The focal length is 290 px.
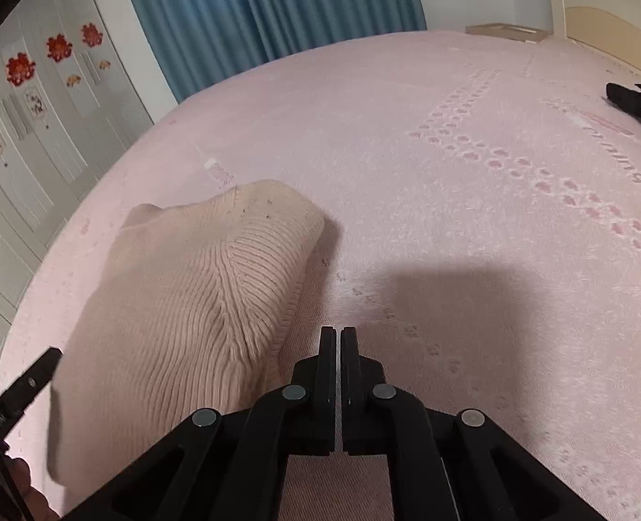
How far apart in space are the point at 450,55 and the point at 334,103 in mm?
459

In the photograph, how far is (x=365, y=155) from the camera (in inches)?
12.58

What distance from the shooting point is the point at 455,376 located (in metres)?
0.149

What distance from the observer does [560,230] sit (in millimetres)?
186

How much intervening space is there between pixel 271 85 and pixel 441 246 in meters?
0.792

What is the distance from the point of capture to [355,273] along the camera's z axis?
0.708ft

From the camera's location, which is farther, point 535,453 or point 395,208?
point 395,208

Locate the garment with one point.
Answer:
(191, 309)

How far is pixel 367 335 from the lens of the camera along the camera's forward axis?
0.181 metres

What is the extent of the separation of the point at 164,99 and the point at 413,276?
2667 mm

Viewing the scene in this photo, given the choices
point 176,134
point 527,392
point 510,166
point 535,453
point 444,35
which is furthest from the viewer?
point 444,35

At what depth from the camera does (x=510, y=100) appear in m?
0.352

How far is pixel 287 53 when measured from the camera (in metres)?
1.639

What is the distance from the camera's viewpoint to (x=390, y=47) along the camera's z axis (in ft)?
2.596

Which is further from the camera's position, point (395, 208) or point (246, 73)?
point (246, 73)

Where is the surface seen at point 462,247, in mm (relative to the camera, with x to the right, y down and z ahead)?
(111, -10, 207)

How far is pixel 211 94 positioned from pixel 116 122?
1366 millimetres

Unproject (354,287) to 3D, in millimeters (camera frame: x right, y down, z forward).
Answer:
(25, 20, 208)
